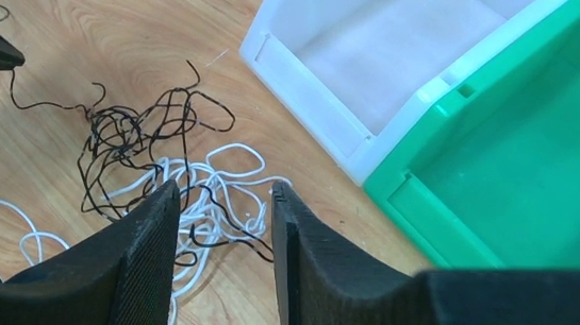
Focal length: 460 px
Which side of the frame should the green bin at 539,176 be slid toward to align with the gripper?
left

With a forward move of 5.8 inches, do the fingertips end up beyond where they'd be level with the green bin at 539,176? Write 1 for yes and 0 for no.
1

